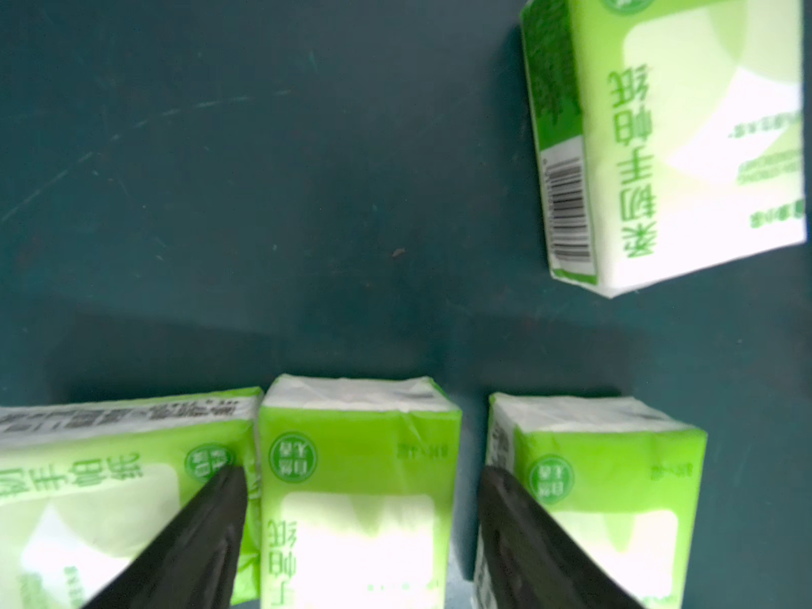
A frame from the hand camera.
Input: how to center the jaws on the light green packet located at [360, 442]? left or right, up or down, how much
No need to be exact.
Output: Left 1 mm, up 18 mm
